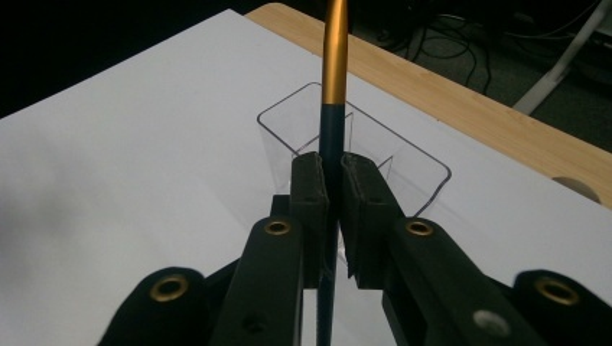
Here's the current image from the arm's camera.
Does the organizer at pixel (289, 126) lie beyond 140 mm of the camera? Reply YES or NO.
YES
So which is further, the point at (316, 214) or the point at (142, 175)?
the point at (142, 175)
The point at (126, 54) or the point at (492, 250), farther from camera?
the point at (126, 54)
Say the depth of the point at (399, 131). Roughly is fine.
353 mm
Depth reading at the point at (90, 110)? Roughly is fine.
406 mm
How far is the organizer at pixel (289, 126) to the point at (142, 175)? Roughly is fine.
189 mm
